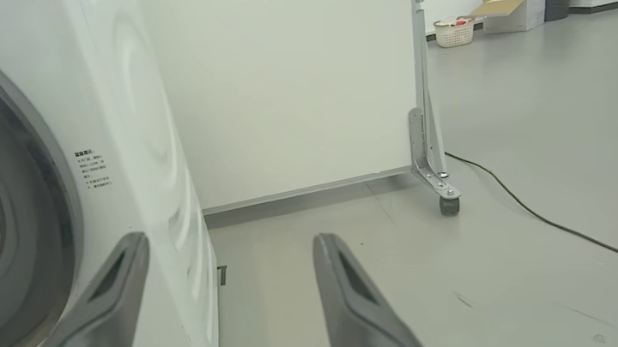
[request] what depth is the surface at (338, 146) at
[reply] About 108.7 cm.
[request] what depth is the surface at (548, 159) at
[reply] About 121.2 cm.
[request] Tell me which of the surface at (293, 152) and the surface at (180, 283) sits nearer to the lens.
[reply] The surface at (180, 283).
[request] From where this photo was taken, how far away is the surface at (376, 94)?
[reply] About 106.3 cm.
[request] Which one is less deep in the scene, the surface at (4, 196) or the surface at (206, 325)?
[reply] The surface at (4, 196).
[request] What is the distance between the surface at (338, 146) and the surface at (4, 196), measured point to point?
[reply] About 80.6 cm.
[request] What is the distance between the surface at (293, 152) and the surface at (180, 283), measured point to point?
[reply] About 59.7 cm.
